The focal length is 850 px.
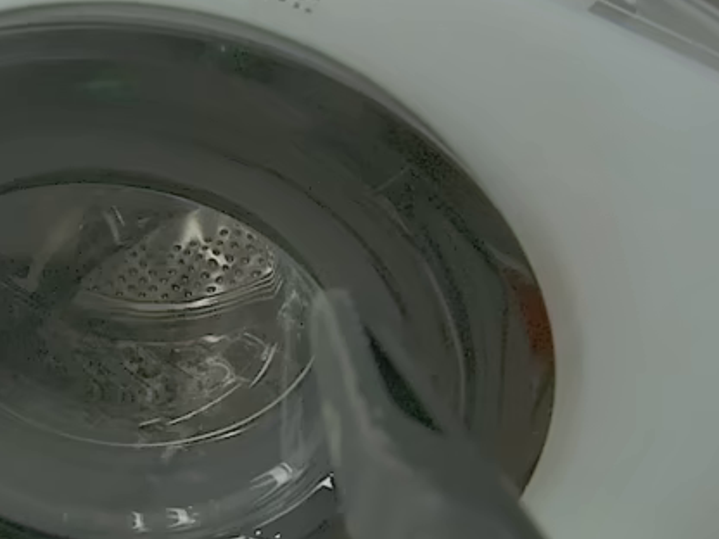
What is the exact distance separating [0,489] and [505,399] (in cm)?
35.3

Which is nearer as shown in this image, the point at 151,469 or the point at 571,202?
the point at 571,202

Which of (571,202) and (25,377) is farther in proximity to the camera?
(25,377)

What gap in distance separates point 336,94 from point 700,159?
201 millimetres

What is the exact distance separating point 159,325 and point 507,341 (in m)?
0.219

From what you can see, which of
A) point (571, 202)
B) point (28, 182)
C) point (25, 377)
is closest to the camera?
point (28, 182)

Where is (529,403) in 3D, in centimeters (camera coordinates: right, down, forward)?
(8.8, 7.3, 50.1)

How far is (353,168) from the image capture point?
0.410 metres

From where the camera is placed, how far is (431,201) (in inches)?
16.59

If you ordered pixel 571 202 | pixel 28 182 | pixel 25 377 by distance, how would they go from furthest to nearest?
pixel 25 377 > pixel 571 202 > pixel 28 182

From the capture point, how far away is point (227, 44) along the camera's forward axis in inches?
14.12

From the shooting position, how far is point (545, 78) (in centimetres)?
43.8

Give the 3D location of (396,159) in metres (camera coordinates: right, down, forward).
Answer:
(0.015, -0.050, 0.405)

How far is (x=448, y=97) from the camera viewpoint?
43.4cm

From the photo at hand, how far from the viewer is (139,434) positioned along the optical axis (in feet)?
2.007

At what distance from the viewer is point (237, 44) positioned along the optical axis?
14.18 inches

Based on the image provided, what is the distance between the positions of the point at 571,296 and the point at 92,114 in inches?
11.20

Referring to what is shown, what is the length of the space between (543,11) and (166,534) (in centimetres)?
42.8

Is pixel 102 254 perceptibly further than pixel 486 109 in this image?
Yes

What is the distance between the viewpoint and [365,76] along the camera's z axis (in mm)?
419

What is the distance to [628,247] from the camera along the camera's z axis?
0.503 metres

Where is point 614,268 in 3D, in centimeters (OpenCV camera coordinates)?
(13.2, 0.0, 50.9)

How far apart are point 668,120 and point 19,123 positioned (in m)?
0.312
